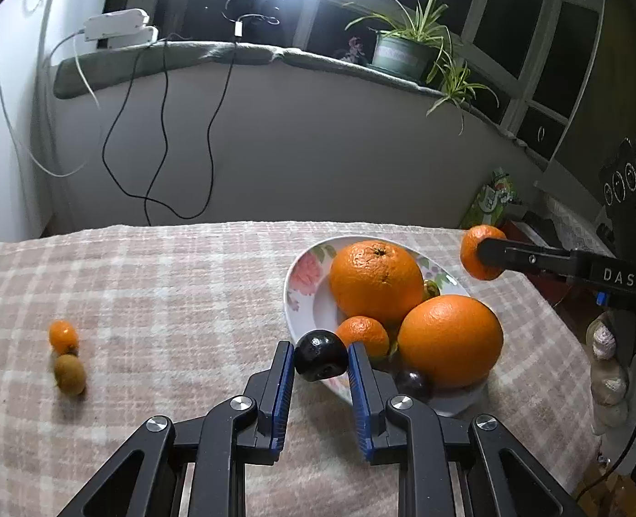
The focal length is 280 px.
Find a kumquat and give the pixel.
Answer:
[63, 335]

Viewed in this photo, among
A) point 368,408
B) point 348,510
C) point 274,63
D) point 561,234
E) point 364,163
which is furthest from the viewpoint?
point 561,234

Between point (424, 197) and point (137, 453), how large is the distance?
830mm

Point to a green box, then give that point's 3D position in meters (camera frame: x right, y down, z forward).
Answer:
[491,199], at (0.560, -0.201, 0.777)

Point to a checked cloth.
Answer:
(166, 285)

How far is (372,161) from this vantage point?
62.7cm

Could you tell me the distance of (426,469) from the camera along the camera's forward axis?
4.8 centimetres

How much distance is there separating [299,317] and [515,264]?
0.14 metres

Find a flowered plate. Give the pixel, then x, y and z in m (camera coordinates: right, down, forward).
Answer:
(297, 288), at (-0.015, 0.022, 0.203)

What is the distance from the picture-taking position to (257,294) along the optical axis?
9.05 inches

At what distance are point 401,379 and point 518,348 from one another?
203 millimetres

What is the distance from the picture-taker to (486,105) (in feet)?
4.79

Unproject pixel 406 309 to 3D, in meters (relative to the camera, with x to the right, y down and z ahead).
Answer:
(0.063, 0.036, 0.190)

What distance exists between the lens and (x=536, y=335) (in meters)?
0.27

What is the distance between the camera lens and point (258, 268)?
0.25 metres

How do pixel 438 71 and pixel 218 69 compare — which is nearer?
pixel 218 69

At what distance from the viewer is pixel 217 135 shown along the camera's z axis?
46.6 centimetres

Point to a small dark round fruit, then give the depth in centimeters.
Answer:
(320, 360), 11.2 centimeters

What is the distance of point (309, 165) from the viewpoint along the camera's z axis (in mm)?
583

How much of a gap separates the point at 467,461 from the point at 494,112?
2186mm

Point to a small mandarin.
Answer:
(363,334)

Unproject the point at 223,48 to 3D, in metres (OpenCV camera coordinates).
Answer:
(-0.160, -0.361, 0.362)

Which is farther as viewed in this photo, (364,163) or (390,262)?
(364,163)
